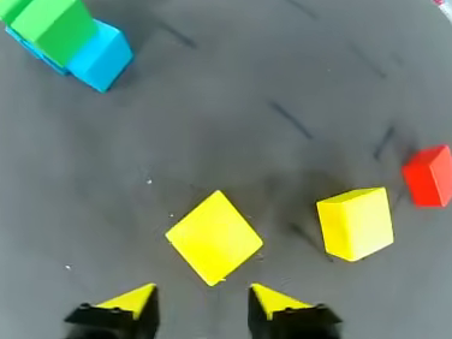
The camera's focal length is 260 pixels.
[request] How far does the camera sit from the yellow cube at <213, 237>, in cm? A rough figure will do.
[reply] 10 centimeters or so.
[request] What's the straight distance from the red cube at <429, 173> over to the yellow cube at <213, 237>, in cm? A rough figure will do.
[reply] I get 13 centimeters.
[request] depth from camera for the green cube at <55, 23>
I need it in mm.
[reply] Around 78 millimeters.
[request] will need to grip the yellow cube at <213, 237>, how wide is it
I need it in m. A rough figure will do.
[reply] Around 0.03 meters, I'd say.
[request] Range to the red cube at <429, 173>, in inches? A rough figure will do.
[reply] Roughly 4 inches from the viewpoint.
